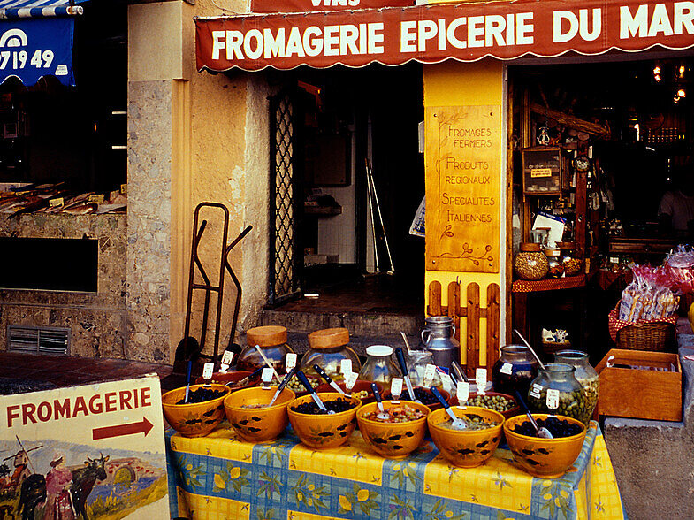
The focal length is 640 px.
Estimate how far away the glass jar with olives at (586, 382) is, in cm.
304.1
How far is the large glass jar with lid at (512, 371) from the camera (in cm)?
318.8
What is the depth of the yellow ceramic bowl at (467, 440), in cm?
256.1
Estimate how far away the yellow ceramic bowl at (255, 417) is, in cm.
286.9
